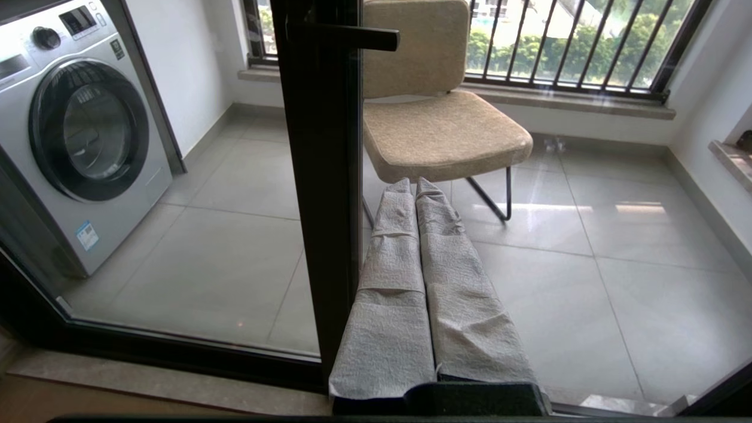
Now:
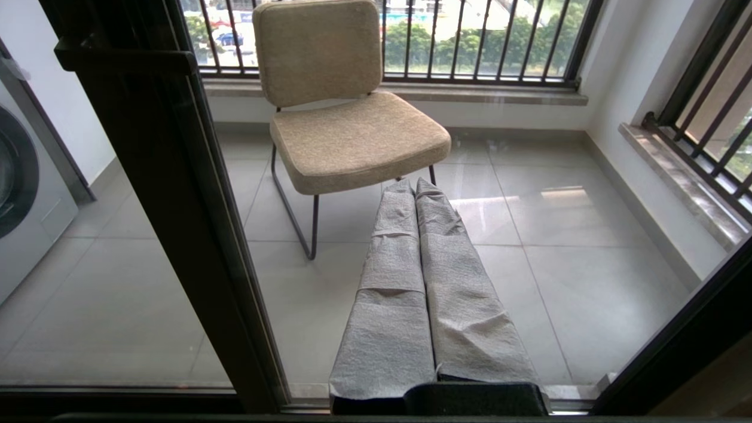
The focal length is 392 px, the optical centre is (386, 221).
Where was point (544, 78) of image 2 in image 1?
[629, 89]
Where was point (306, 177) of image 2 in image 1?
[392, 166]
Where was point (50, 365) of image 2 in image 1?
[147, 314]
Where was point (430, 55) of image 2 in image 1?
[511, 58]
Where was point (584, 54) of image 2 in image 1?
[676, 66]
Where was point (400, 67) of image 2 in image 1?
[478, 69]
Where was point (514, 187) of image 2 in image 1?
[588, 198]
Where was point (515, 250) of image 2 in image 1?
[586, 260]
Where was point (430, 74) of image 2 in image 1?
[508, 77]
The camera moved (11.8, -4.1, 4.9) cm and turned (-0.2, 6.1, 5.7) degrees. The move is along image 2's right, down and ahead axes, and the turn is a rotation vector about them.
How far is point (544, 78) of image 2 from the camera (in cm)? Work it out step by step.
Same point in image 1: (629, 89)
Lens distortion: small
Without the rotation = (629, 89) rotated by (0.2, -6.1, -5.7) degrees = (562, 75)
Shift in x = 562 - 544 = 18 px
Pixels from centre = 562 - 386 = 176 px
Depth = (focal length × move right - pixels from centre × move ahead) / shift = (392 × 11.8 - 176 × 4.9) / 18 = (4625.6 - 862.4) / 18 = 3763.2 / 18 = 209.1 cm
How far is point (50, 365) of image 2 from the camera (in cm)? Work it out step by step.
Same point in image 1: (147, 314)
Lens distortion: too large to triangulate
Depth by eye ≈ 119.4 cm
